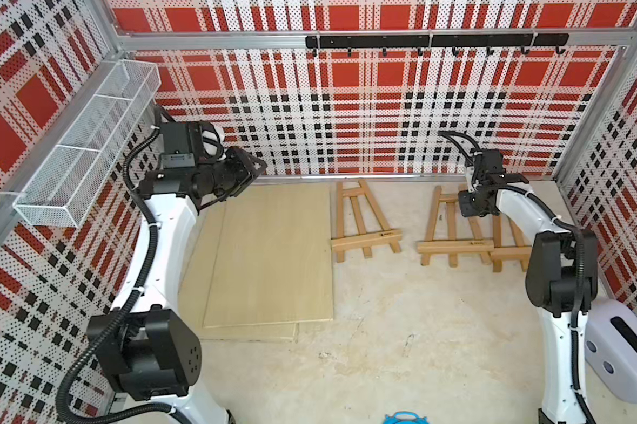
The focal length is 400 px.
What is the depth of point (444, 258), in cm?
105.4
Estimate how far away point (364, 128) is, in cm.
115.4
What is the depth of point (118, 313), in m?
0.45
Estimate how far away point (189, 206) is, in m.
0.57
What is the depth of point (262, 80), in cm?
101.7
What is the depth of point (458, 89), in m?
1.05
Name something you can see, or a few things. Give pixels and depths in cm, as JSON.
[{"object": "white wire basket", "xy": [61, 193], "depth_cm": 69.4}, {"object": "black hook rail", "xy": [382, 44], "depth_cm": 90.1}]
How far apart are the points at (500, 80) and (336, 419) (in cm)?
90.1
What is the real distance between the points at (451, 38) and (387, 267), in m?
0.58
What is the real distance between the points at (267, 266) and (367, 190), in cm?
37.1
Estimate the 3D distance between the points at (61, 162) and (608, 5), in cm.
116.2
